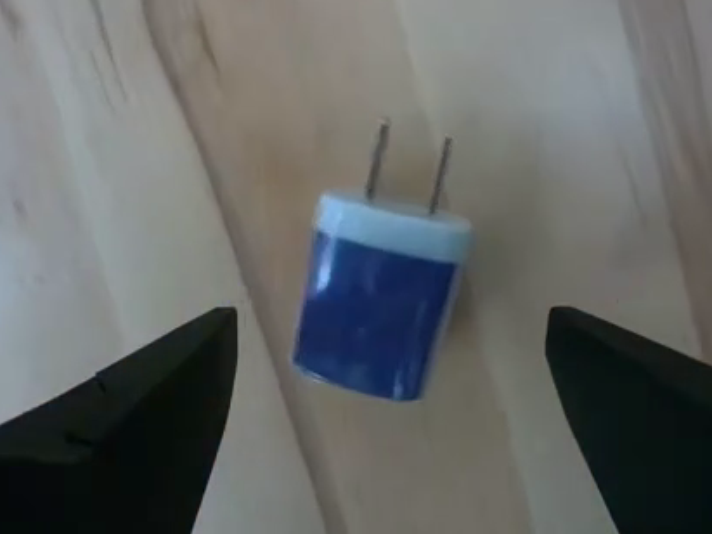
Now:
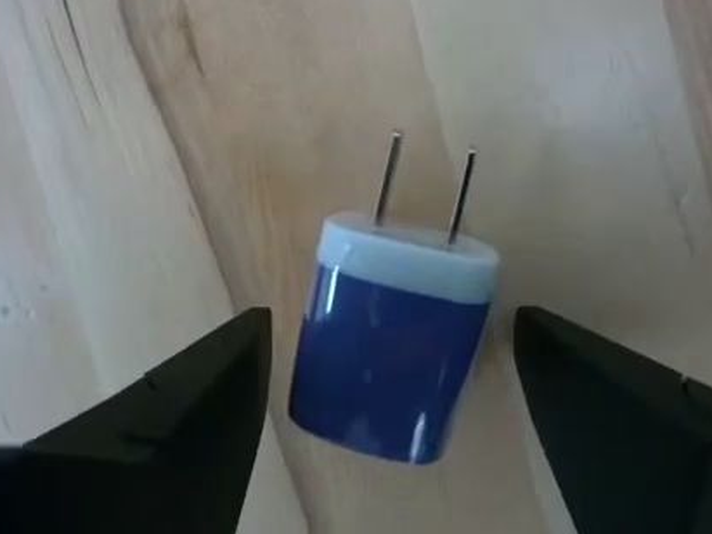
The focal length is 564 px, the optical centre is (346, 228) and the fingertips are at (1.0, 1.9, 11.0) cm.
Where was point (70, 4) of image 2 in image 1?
[100, 10]
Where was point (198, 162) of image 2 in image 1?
[212, 147]
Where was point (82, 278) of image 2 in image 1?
[110, 252]
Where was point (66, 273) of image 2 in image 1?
[96, 247]
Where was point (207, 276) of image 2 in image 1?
[219, 250]
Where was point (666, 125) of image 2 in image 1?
[622, 121]
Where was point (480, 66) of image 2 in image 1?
[459, 66]
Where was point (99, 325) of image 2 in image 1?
[124, 294]
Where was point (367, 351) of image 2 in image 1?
[360, 305]
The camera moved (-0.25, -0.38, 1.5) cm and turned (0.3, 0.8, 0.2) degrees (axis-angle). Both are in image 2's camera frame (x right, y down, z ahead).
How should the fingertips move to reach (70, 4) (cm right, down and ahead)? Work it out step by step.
Match in image 1: (100, 10)
Lens distortion: small
With the camera's turn undone = (100, 10) rotated by (-0.3, -0.8, -0.2) degrees = (90, 13)
Shift in x = 90 - 70 = 20 px
Pixels from centre = 90 - 346 = -256 px
Depth = (focal length * move right - pixels from centre * move ahead) / shift = (564 * (-0.25) - (-256) * 1.5) / 20 = (-141 - (-384)) / 20 = 243 / 20 = 12.2 cm
Right of the camera = (x - centre x) * depth / focal length = (70 - 346) * 12.2 / 564 = -6.0 cm
Down from the camera = (y - centre y) * depth / focal length = (4 - 228) * 12.2 / 564 = -4.8 cm
From the fingertips = (right, down, depth) - fingertips = (-6.0, -4.8, 12.2) - (1.0, 1.9, 11.0) = (-7.0, -6.7, 1.2) cm
If I closed now, would that point be between the fingertips? no
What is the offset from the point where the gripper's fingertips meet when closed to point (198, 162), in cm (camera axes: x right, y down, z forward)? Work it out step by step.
Match in image 1: (212, 147)
Lens distortion: small, but the point shifts too little to triangulate reliably
Estimated depth ≈ 11.3 cm
Right of the camera = (x - centre x) * depth / focal length = (198 - 346) * 11.3 / 564 = -3.0 cm
Down from the camera = (y - centre y) * depth / focal length = (162 - 228) * 11.3 / 564 = -1.3 cm
From the fingertips = (right, down, depth) - fingertips = (-3.0, -1.3, 11.3) - (1.0, 1.9, 11.0) = (-4.0, -3.2, 0.3) cm
If I closed now, would that point be between the fingertips? no
